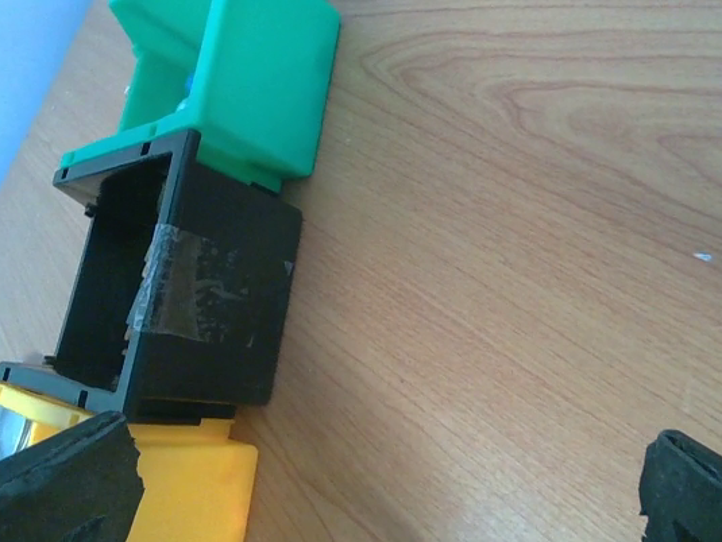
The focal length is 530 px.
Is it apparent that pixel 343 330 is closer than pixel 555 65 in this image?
No

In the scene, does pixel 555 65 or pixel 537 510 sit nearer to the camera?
pixel 537 510

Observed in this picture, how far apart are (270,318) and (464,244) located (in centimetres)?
10.5

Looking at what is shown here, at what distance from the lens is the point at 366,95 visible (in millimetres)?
278

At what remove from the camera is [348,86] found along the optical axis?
0.29 m

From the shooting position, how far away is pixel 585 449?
0.17 meters

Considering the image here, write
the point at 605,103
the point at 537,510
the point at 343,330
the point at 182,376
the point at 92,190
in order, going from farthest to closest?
the point at 92,190 → the point at 343,330 → the point at 182,376 → the point at 605,103 → the point at 537,510

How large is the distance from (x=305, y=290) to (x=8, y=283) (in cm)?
43.6

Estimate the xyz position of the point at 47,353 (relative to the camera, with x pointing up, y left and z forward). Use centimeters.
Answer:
(-6.9, 25.8, 44.8)

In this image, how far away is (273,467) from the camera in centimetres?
25.2

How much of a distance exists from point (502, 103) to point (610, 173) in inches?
2.35

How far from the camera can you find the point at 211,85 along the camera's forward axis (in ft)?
0.76

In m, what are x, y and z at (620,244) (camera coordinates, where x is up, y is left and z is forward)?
(0.009, -0.088, 0.175)

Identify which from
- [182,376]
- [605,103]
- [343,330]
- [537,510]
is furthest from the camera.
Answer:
[343,330]

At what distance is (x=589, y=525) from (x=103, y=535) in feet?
0.46

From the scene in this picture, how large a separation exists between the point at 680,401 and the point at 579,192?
7.9 cm

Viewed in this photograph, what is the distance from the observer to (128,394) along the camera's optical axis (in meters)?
0.20

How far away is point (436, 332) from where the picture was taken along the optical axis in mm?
213

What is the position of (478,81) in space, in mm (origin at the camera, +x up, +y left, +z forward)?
(85, -52, 232)

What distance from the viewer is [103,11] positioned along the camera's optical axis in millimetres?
598

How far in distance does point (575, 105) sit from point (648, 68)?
27mm

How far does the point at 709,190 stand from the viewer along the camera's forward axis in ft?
0.53

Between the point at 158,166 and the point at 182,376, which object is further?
the point at 158,166
